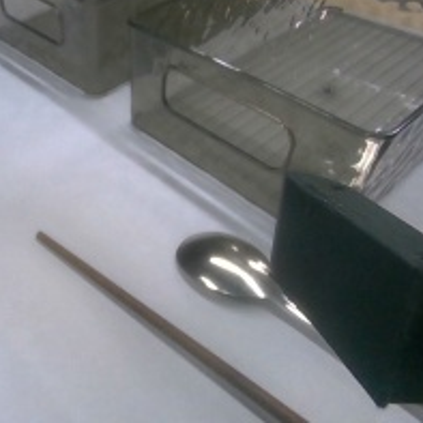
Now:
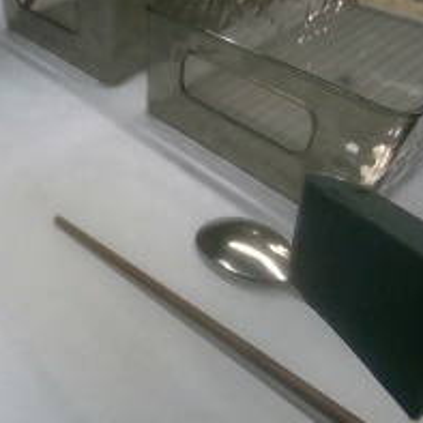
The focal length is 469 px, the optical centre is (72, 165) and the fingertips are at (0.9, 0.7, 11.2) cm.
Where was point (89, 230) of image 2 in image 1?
[71, 247]
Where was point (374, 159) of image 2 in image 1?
[351, 177]
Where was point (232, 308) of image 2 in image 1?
[209, 325]
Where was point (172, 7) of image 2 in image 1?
[155, 20]
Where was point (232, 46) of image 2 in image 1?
[213, 63]
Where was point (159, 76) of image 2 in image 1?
[142, 89]
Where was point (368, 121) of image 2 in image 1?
[343, 140]
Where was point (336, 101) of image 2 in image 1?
[311, 120]
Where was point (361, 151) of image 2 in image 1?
[338, 168]
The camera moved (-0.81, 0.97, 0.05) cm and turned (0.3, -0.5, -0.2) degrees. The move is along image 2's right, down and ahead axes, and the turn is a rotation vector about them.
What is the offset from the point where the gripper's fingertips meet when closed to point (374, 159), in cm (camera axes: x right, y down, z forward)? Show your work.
Same point in image 1: (351, 177)
Lens distortion: small
With the camera's turn undone = (351, 177) rotated by (-0.3, 0.5, 0.2) degrees = (357, 181)
Parallax in y = 181 − 159 = 22 px
Pixels from centre = 181 − 165 = 16 px
Depth = (focal length × move down − pixels from centre × move ahead) / parallax = (469 × 0.97 − 16 × 0.05) / 22 = (454.93 − 0.8) / 22 = 454.13 / 22 = 20.6 cm
Right of the camera = (x − centre x) × depth / focal length = (374 − 72) × 20.6 / 469 = 13.3 cm
Down from the camera = (y − centre y) × depth / focal length = (159 − 165) × 20.6 / 469 = -0.3 cm
From the fingertips = (right, down, depth) − fingertips = (13.3, -0.3, 20.6) − (0.9, 0.7, 11.2) = (12.4, -1.0, 9.4) cm
Between the fingers? no
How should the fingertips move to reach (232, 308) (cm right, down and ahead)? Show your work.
Same point in image 1: (209, 325)
Lens distortion: small
With the camera's turn undone = (209, 325) rotated by (-0.3, 0.5, 0.2) degrees = (213, 329)
Parallax in y = 329 − 308 = 21 px
Pixels from centre = 329 − 165 = 164 px
Depth = (focal length × move down − pixels from centre × move ahead) / parallax = (469 × 0.97 − 164 × 0.05) / 21 = (454.93 − 8.2) / 21 = 446.73 / 21 = 21.3 cm
Right of the camera = (x − centre x) × depth / focal length = (232 − 72) × 21.3 / 469 = 7.3 cm
Down from the camera = (y − centre y) × depth / focal length = (308 − 165) × 21.3 / 469 = 6.5 cm
From the fingertips = (right, down, depth) − fingertips = (7.3, 6.5, 21.3) − (0.9, 0.7, 11.2) = (6.4, 5.8, 10.1) cm
Between the fingers? no
